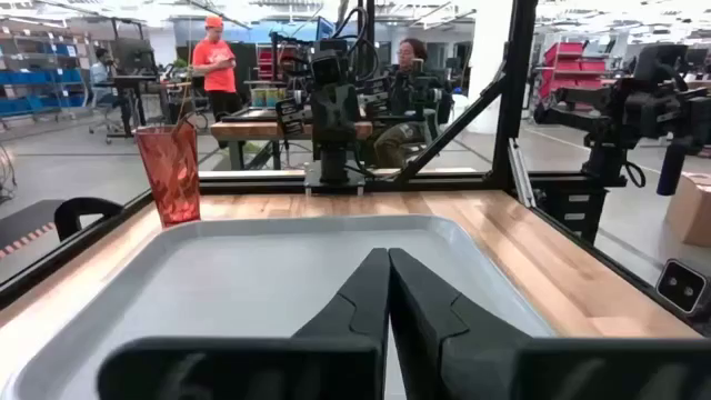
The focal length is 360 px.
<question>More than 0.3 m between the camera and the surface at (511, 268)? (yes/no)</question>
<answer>Yes</answer>
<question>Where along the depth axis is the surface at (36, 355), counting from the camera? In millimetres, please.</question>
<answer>298 mm</answer>
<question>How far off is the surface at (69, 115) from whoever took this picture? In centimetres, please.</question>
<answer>501.9 cm</answer>
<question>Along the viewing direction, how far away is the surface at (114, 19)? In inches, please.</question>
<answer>184.3 in</answer>
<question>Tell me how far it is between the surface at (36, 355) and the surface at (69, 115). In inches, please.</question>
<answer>244.7 in</answer>
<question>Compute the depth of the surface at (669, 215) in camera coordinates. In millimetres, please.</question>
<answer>2693 mm</answer>
